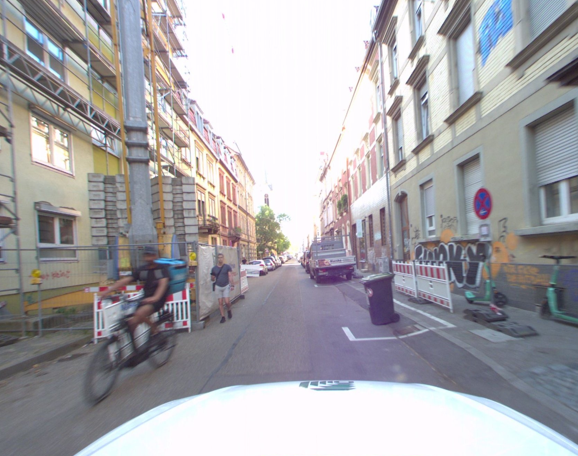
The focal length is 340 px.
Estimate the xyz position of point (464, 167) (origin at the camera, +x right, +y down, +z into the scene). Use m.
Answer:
(5.13, -1.73, 9.40)

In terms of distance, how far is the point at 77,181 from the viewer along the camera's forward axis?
12.2 metres

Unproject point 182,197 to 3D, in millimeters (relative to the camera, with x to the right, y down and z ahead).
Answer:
(-3663, -1025, 12361)

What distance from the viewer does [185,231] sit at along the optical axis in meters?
12.1

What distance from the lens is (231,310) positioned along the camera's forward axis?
893 centimetres

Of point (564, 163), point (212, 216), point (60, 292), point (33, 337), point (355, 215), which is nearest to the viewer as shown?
point (564, 163)

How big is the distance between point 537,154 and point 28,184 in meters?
12.6

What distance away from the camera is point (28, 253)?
386 inches

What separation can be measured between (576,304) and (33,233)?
12.8m

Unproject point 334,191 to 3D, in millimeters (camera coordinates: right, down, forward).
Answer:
(5218, -3838, 36839)

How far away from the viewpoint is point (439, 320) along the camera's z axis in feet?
20.5

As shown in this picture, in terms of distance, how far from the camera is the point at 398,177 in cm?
1510

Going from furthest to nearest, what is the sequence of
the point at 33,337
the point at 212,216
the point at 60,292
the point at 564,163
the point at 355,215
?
the point at 212,216 → the point at 355,215 → the point at 60,292 → the point at 33,337 → the point at 564,163

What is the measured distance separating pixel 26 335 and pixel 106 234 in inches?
159

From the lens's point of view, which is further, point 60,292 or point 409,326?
point 60,292

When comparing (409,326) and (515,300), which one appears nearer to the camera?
(409,326)

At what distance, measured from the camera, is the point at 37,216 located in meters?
10.2

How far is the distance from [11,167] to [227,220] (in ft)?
90.7

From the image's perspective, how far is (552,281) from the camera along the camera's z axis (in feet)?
18.2

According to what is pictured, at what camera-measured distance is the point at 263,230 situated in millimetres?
74188

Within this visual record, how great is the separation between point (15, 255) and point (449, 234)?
12.0m

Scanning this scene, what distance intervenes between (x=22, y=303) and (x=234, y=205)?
35.0 metres

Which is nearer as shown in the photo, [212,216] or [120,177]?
[120,177]
